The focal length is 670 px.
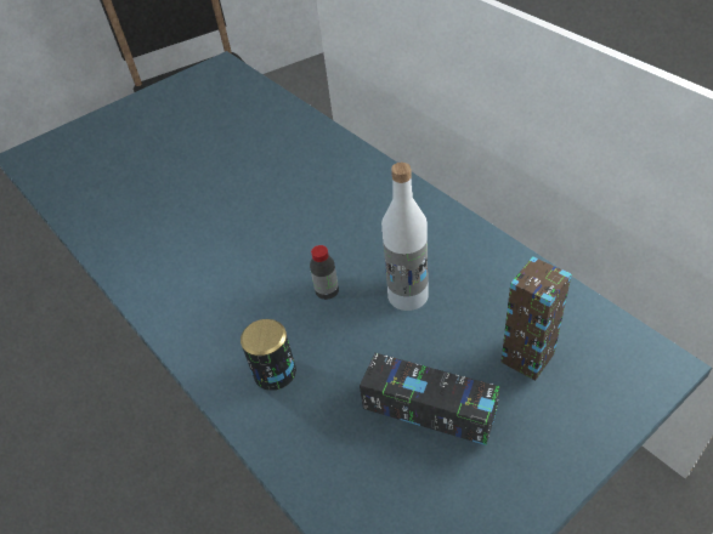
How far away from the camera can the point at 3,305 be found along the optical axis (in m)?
2.580

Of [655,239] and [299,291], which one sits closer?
[299,291]

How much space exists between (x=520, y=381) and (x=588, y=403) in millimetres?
114

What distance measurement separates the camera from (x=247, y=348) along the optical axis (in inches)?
42.16

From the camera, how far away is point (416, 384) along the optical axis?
3.407 feet

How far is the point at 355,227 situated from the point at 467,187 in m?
0.662

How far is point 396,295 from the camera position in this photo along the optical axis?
1.213 metres

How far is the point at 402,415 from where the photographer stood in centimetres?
106.4

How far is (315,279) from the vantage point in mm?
1240

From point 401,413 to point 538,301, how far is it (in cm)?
28.3

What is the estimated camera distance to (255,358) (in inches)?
42.24

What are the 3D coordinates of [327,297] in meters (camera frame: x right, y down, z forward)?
(-0.055, 0.059, 1.269)

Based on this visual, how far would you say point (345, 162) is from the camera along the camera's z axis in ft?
5.102

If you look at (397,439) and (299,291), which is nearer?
(397,439)

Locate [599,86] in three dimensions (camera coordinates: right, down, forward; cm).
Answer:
(51.0, -37.8, 139.7)

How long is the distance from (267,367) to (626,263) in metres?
0.964

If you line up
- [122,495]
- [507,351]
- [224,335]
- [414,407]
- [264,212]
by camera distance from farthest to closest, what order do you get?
1. [122,495]
2. [264,212]
3. [224,335]
4. [507,351]
5. [414,407]
